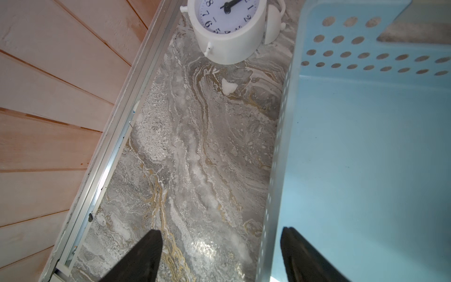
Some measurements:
### Estimate the straight-line distance from the gripper tips to the white alarm clock. A rough figure will do.
About 7 inches straight-line.

